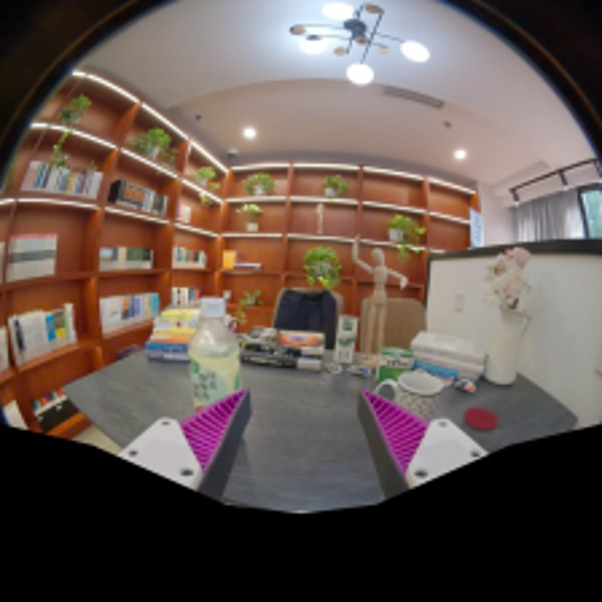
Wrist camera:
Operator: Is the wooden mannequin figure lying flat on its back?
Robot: No, it is standing
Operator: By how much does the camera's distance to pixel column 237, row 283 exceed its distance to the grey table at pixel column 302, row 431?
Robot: Roughly 2.55 m
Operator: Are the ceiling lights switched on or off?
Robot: Switched on
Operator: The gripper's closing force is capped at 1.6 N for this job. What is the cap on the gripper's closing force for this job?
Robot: 1.6 N
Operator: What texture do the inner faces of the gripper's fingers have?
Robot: They have a ribbed texture of purple ridges.
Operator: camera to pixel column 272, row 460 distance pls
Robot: Roughly 0.25 m
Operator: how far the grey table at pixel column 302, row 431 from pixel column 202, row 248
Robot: Roughly 2.84 m
